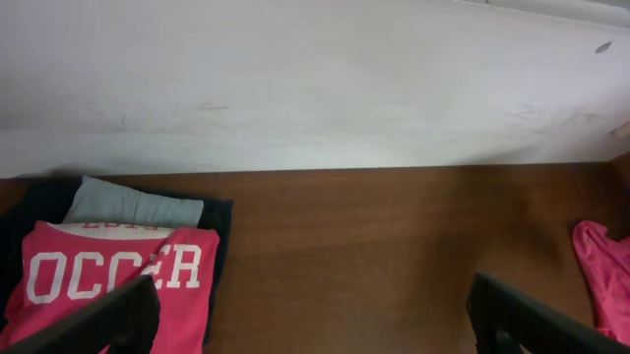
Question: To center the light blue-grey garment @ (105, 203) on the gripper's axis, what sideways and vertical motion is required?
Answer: 260 mm to the left, 130 mm down

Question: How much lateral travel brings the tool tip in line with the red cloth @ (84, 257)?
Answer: 247 mm to the left

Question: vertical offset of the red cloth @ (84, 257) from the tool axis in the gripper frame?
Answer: 153 mm down

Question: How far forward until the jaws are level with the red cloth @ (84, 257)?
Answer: Approx. 195 mm

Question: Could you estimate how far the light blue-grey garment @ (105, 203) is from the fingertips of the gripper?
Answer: Approx. 396 mm

